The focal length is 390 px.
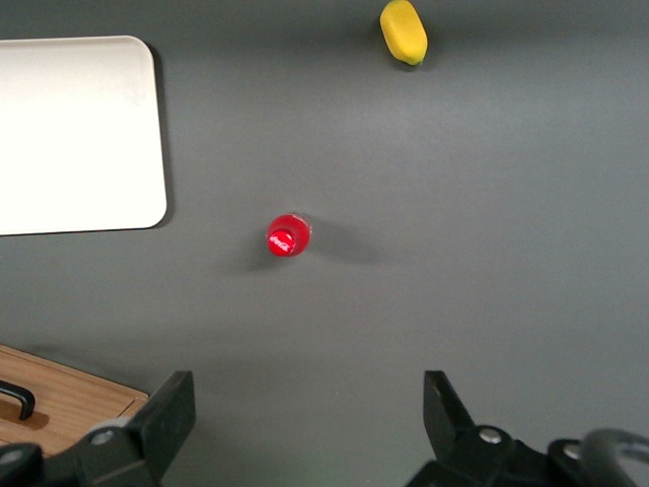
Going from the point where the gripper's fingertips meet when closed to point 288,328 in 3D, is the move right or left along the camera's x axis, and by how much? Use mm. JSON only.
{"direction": "left", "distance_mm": 52}

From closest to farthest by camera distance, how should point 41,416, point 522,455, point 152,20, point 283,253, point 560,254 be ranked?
point 522,455, point 283,253, point 41,416, point 152,20, point 560,254

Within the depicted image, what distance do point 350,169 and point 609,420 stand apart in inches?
23.05

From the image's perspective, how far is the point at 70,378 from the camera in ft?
1.86

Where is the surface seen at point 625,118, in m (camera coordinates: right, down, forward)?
(0.440, -0.187, 0.575)

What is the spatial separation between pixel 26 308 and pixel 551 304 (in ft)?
2.61

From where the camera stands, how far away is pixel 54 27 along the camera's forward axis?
0.53 meters

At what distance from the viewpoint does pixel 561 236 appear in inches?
23.34

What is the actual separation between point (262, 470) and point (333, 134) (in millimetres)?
533

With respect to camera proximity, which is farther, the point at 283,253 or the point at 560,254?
the point at 560,254

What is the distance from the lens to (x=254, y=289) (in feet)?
1.92

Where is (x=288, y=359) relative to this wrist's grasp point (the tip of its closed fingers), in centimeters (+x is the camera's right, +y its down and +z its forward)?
(-5.2, 12.4, 44.4)

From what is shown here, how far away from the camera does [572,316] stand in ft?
2.00

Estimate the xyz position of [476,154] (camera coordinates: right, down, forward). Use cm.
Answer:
(21.7, -13.2, 57.4)

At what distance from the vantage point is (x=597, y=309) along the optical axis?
0.61m

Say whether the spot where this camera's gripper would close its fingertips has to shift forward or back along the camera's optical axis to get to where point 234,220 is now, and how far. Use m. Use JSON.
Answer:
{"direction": "forward", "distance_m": 0.416}

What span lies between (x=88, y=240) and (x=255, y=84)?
331 millimetres

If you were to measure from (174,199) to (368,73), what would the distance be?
0.33m

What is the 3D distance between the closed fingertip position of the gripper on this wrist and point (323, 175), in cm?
44.1

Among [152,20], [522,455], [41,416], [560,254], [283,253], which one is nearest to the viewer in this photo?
[522,455]

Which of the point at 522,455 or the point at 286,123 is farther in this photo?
the point at 286,123

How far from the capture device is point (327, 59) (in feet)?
1.81

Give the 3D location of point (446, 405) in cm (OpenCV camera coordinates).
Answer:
(3.3, 4.6, 11.0)

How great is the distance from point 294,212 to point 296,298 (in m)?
0.13

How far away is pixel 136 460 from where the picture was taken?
0.10m

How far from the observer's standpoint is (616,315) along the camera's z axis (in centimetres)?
61.1

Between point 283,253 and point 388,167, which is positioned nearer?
point 283,253
